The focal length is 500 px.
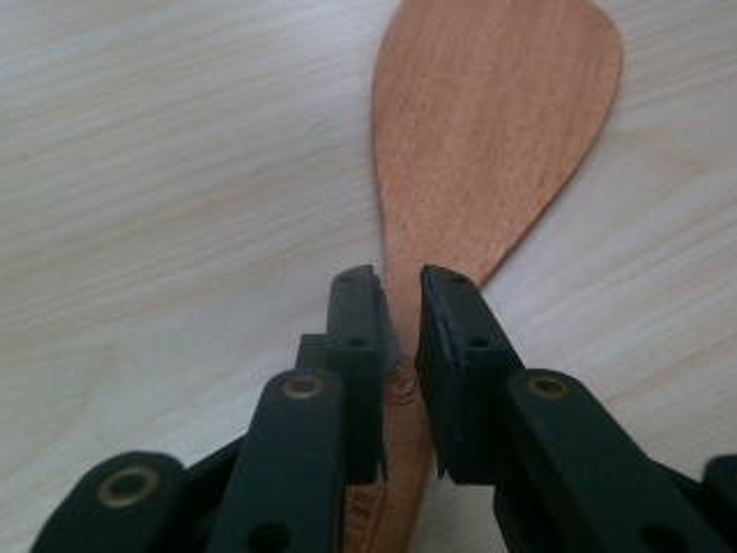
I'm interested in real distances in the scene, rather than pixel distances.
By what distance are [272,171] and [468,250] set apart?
7.6 cm

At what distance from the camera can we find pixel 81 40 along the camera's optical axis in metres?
0.186

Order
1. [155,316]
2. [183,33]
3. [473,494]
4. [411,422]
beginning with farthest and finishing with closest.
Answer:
[183,33] > [155,316] > [473,494] > [411,422]

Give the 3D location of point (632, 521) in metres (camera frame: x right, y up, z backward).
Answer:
(0.024, -0.022, -0.046)

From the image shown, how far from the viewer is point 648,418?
12.7 cm

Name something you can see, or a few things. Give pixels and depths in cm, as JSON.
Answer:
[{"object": "handle", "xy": [404, 385], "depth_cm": 10.4}, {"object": "blade", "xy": [489, 127], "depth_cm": 13.5}]

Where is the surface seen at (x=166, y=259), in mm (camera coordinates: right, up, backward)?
(-62, 5, -150)

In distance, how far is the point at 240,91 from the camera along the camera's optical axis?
0.573 ft

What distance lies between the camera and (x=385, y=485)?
0.094 m

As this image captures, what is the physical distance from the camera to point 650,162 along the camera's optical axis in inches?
6.16

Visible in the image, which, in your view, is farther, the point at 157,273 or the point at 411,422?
the point at 157,273

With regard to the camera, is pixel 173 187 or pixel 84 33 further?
pixel 84 33

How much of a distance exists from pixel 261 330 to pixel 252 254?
0.079 feet

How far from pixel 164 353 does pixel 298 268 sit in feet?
0.147

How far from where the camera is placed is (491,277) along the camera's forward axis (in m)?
0.142

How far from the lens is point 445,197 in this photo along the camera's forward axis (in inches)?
4.77

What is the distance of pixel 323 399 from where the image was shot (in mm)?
67

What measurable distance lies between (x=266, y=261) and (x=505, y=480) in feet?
0.323
